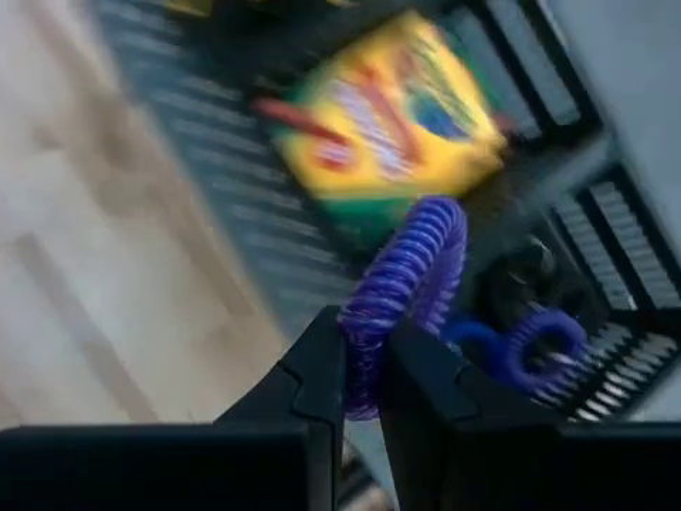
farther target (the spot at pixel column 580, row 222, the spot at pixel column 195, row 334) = the spot at pixel column 195, row 334
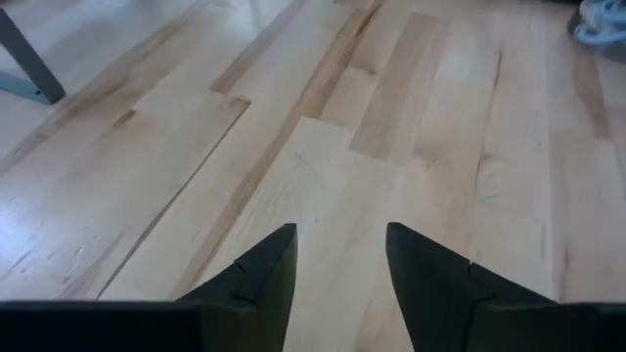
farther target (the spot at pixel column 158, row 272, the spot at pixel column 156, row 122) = the spot at pixel column 156, row 122
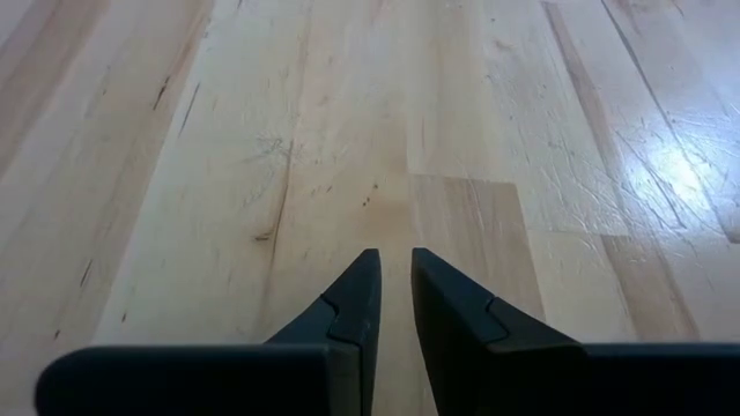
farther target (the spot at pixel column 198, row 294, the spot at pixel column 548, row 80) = the spot at pixel column 548, row 80
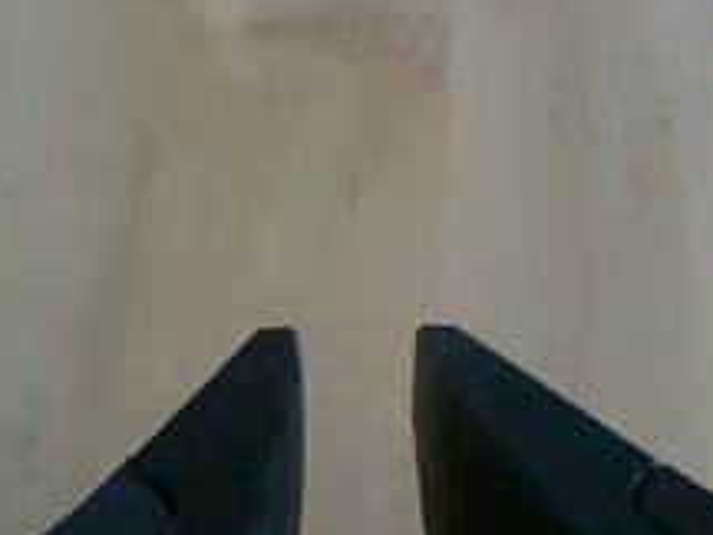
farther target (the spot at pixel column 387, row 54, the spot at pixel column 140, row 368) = the spot at pixel column 387, row 54
